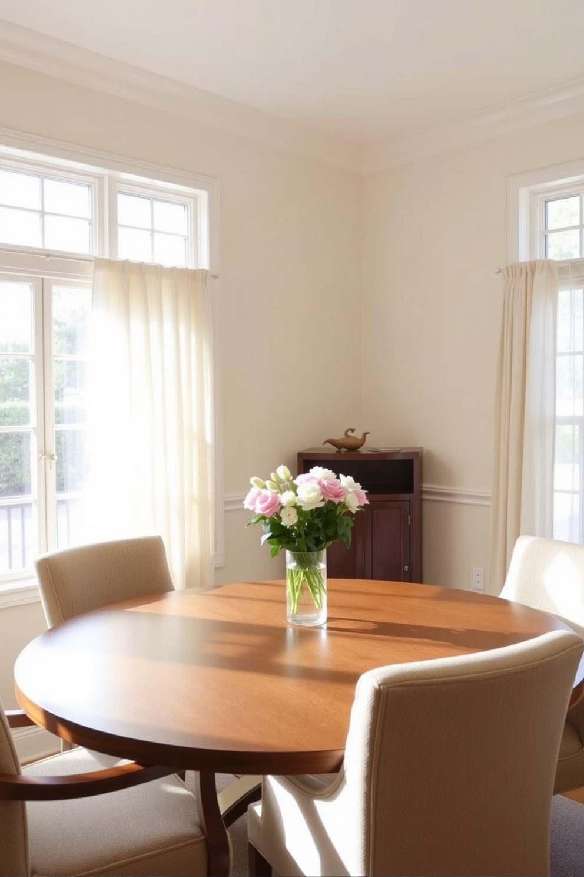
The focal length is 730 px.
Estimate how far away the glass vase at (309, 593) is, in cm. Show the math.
Endpoints: (305, 552), (307, 626)
Physical size ≈ 21.7 cm
Size in pixels = √((307 − 305)² + (626 − 552)²) = 74 px
Distance = focal length × physical size ÷ size in pixels = 730 × 21.7 ÷ 74 = 214.1 cm
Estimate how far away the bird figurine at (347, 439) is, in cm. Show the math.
Endpoints: (325, 440), (365, 441)
Physical size ≈ 22.6 cm
Size in pixels = √((365 − 325)² + (441 − 440)²) = 40 px
Distance = focal length × physical size ÷ size in pixels = 730 × 22.6 ÷ 40 = 412.4 cm
